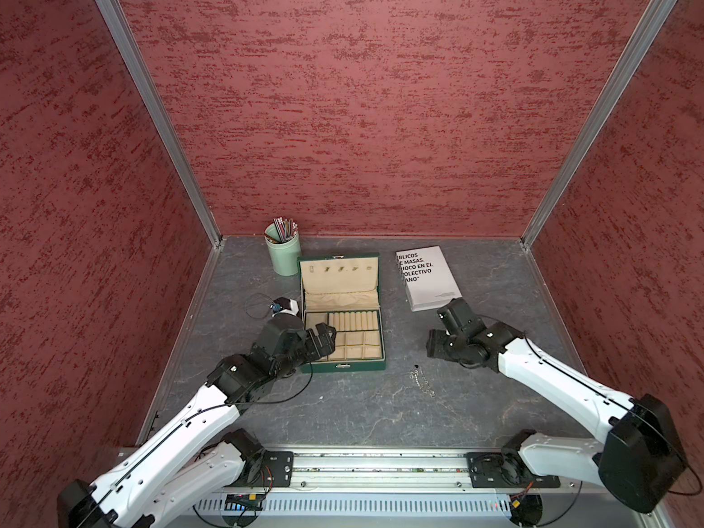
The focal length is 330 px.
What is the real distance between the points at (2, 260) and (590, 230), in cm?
131.8
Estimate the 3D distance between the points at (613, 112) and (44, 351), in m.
1.390
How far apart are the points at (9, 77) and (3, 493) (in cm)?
66.9
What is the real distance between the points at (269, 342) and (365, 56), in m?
0.702
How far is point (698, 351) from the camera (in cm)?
64.8
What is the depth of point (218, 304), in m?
1.048
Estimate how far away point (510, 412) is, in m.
0.842
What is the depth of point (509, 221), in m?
1.213
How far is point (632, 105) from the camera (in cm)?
80.3
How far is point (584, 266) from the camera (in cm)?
97.6
